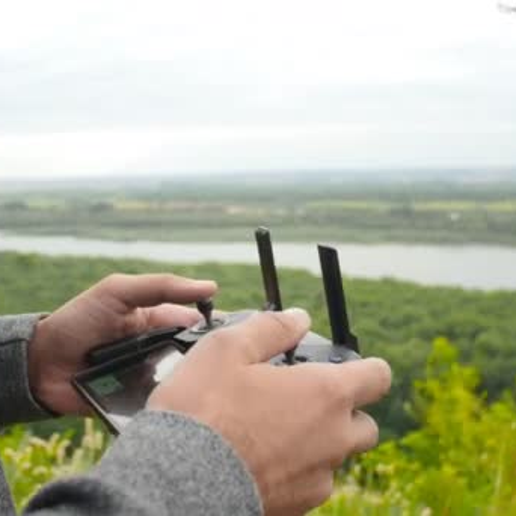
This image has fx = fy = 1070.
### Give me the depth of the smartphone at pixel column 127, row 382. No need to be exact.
Approx. 75 centimetres

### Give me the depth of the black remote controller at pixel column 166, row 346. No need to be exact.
Approx. 79 centimetres

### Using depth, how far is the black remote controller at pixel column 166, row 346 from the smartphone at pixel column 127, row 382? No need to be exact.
Approx. 5 centimetres

